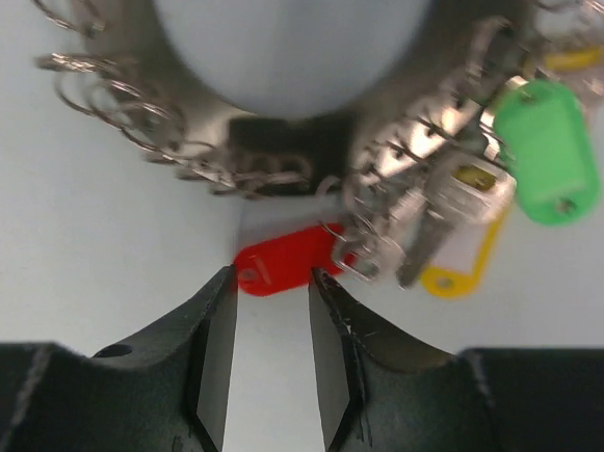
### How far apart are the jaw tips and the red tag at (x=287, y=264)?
8 mm

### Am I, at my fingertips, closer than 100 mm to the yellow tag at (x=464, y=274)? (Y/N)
Y

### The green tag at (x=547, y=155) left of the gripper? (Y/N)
N

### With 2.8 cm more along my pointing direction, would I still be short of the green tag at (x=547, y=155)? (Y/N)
N

